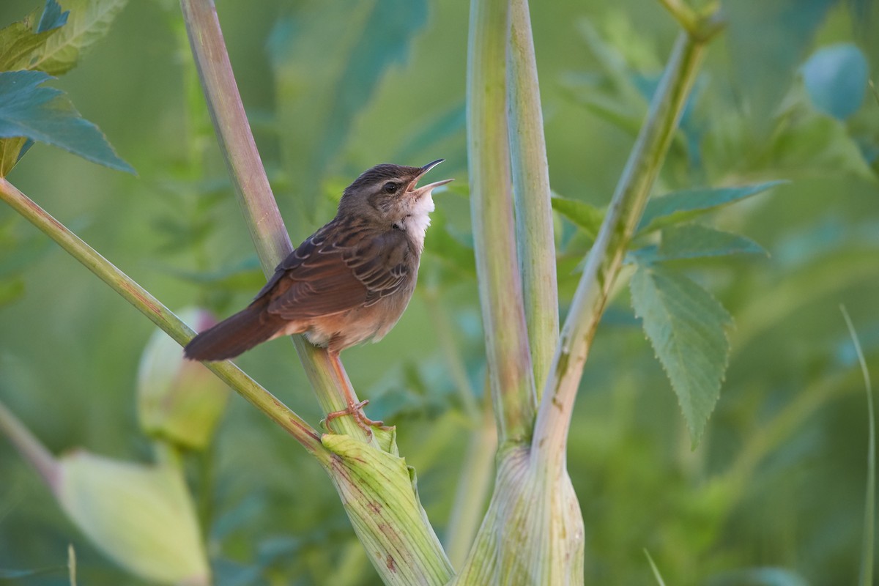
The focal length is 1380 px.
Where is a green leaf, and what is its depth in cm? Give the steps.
Position in the image: (684, 339)
Edge pixels: (655, 265), (702, 434)
Span in pixels = sqrt((702 - 655)^2 + (434 - 265)^2) = 175 px
Real span ≈ 6.2 cm
Distance = focal length * real span / span in pixels = 1380 * 6.2 / 175 = 48.9 cm
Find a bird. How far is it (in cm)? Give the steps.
Position in the image: (339, 275)
Edge pixels: (192, 360), (442, 159)
Span in pixels = sqrt((442 - 192)^2 + (360 - 159)^2) = 321 px
Real span ≈ 14.8 cm
Distance = focal length * real span / span in pixels = 1380 * 14.8 / 321 = 63.6 cm
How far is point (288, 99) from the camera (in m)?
0.417
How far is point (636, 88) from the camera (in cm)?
76.1
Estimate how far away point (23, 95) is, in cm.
44.9
